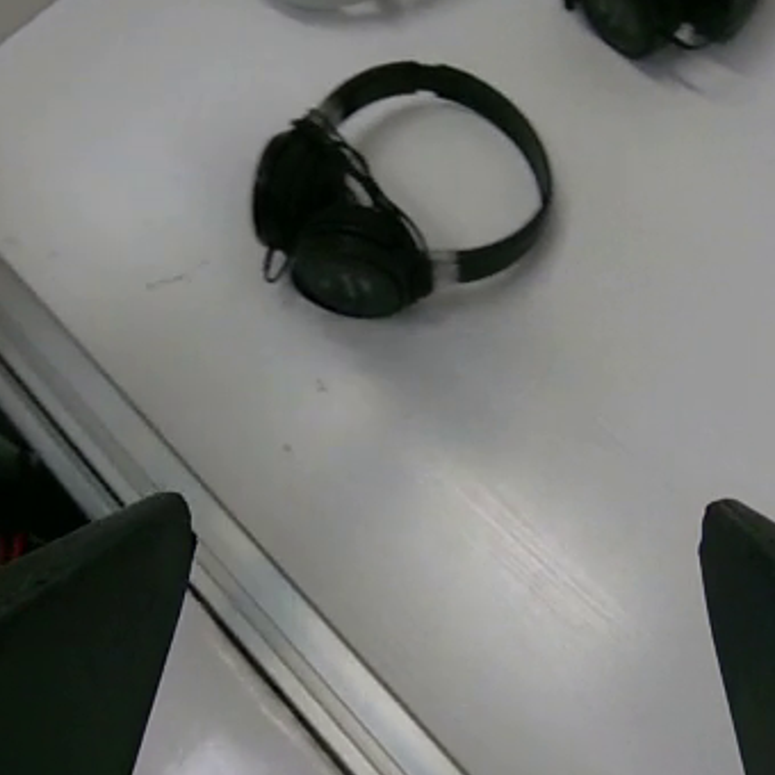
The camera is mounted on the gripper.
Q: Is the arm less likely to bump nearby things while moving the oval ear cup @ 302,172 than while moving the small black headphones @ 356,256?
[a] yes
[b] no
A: [a] yes
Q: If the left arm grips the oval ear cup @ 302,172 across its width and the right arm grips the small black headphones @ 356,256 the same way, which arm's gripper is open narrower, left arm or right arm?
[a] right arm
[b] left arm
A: [b] left arm
